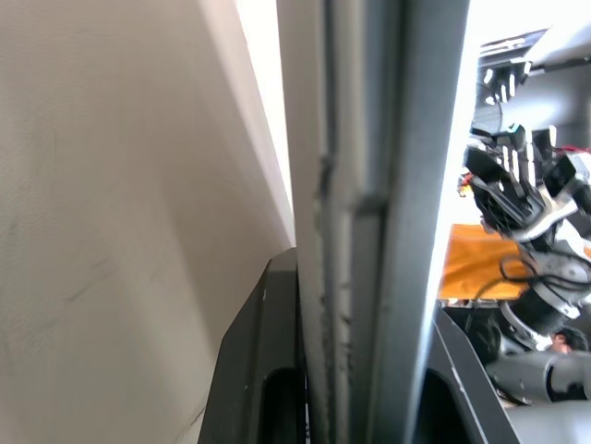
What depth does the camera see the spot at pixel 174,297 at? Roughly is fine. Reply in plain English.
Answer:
11cm from the camera.
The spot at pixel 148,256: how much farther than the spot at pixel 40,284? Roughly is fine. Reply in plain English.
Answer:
Estimated 2cm.
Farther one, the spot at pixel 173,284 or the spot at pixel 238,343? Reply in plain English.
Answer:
The more distant is the spot at pixel 173,284.
